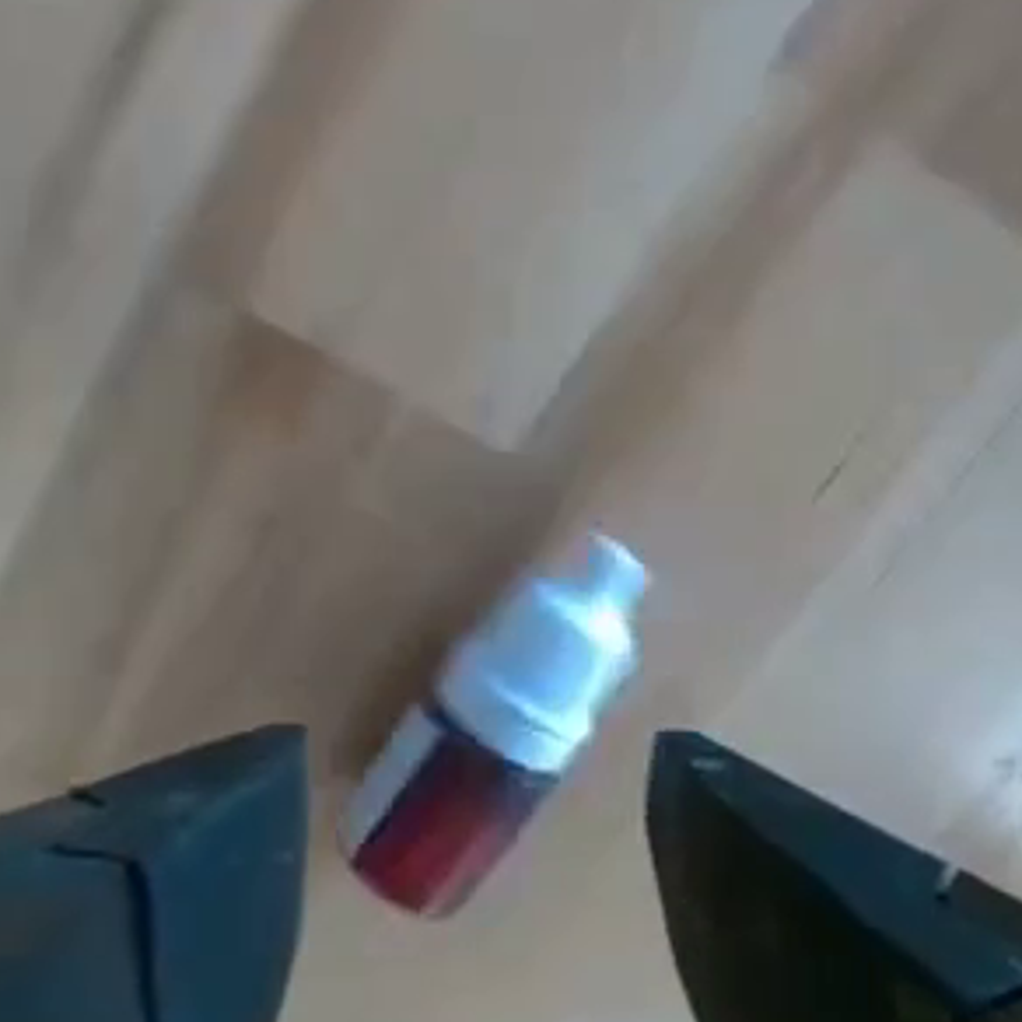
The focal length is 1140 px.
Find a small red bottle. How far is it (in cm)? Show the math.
Pixel: (484, 747)
Edges: (376, 890), (628, 554)
Span in pixels = √((628 − 376)² + (890 − 554)²) = 420 px
True span ≈ 5.1 cm
Distance from the camera = focal length × true span ÷ span in pixels = 1140 × 5.1 ÷ 420 = 13.8 cm
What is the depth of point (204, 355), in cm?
11.8
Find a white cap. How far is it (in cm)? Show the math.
Pixel: (547, 659)
Edges: (488, 747), (617, 543)
Span in pixels = √((617 − 488)² + (747 − 543)²) = 241 px
True span ≈ 2.9 cm
Distance from the camera = focal length × true span ÷ span in pixels = 1140 × 2.9 ÷ 241 = 13.7 cm
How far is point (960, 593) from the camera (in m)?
0.14
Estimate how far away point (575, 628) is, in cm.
12.8
